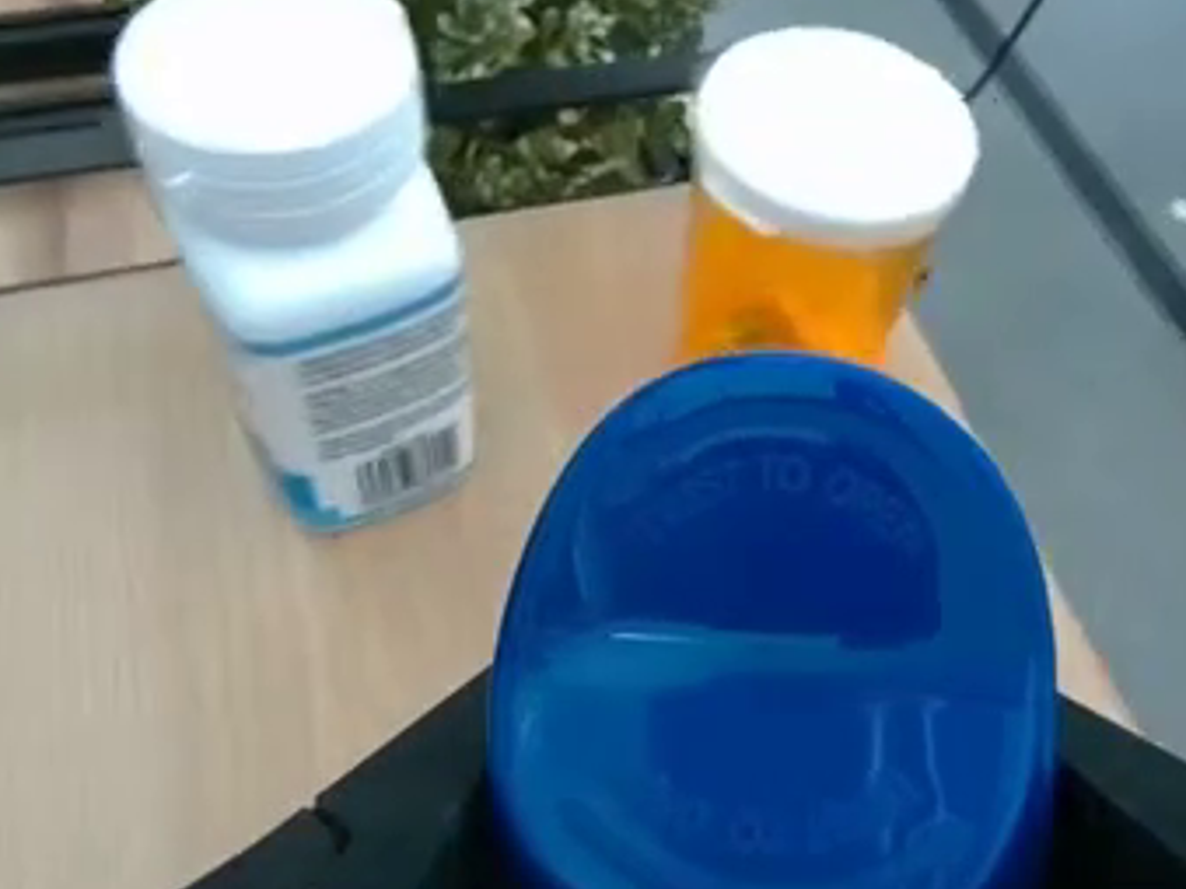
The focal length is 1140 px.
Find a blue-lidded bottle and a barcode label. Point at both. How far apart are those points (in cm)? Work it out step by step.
Blue-lidded bottle: pixel (774, 708), depth ~ 7.9 cm
Barcode label: pixel (418, 463), depth ~ 20.1 cm
Offset across the image ~ 5.5 cm
Depth offset = 20.1 - 7.9 = 12.2 cm
Distance = sqrt(offset across the image**2 + depth offset**2) = sqrt(5.5**2 + 12.2**2) = 13.4 cm
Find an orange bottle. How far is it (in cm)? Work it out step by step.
Pixel: (837, 134)
Edge pixels: (693, 188), (954, 203)
Size in pixels = sqrt((954 - 693)**2 + (203 - 188)**2) = 261 px
Real size ~ 4.1 cm
Distance = focal length * real size / size in pixels = 1140 * 4.1 / 261 = 17.9 cm
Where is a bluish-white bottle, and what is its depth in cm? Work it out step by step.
Pixel: (267, 61)
Edge pixels: (190, 276), (441, 200)
Size in pixels = sqrt((441 - 190)**2 + (276 - 200)**2) = 262 px
Real size ~ 3.7 cm
Distance = focal length * real size / size in pixels = 1140 * 3.7 / 262 = 16.1 cm
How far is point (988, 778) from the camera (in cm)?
7.6
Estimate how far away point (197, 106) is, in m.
0.146
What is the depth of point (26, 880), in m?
0.174
